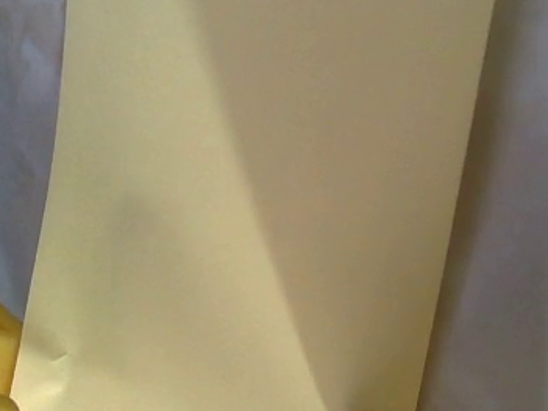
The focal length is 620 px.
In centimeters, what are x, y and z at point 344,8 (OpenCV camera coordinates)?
(0.9, -2.6, 8.1)

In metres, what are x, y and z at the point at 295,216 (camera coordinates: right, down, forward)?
(0.003, 0.002, 0.093)

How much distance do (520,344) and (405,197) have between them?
2.3 centimetres

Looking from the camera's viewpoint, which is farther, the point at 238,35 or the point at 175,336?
the point at 175,336

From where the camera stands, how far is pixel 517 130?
2.64 inches

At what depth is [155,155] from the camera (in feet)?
0.383

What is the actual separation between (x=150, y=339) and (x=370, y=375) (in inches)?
2.12

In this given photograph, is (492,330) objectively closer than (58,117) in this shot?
Yes

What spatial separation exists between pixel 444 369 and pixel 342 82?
0.041 metres

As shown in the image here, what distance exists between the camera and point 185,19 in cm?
10.5

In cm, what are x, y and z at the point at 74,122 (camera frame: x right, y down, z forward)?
(-4.3, -1.8, 13.8)

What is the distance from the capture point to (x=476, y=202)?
0.235ft

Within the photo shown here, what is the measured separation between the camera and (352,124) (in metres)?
0.083

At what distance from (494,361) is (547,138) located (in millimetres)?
28

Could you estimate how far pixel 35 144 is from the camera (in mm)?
155

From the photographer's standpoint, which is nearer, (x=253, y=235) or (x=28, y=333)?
(x=253, y=235)

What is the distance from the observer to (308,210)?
0.091 metres

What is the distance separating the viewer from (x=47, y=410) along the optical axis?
0.158m

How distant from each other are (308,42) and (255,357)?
0.169 ft

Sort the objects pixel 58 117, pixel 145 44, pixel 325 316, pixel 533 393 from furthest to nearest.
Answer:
1. pixel 58 117
2. pixel 145 44
3. pixel 325 316
4. pixel 533 393

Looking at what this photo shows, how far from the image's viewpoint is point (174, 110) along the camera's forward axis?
0.111 m

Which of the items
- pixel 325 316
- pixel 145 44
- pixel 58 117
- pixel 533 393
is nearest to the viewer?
pixel 533 393

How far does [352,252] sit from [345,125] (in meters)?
0.018
